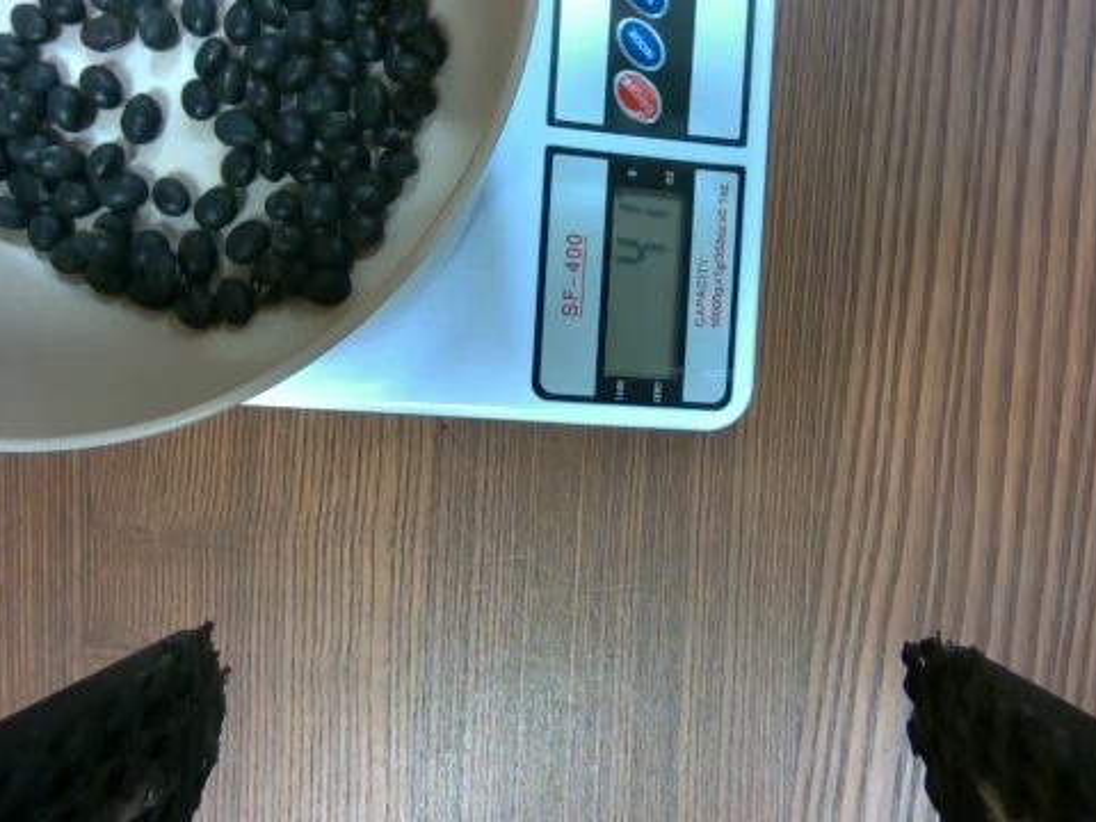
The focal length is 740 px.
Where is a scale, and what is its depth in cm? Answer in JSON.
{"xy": [574, 320], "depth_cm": 20.0}
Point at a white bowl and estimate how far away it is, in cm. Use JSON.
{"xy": [5, 364], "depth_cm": 15.0}
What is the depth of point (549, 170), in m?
0.197
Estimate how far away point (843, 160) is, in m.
0.220
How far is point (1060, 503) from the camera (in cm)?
22.6
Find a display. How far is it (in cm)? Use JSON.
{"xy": [640, 357], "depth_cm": 20.3}
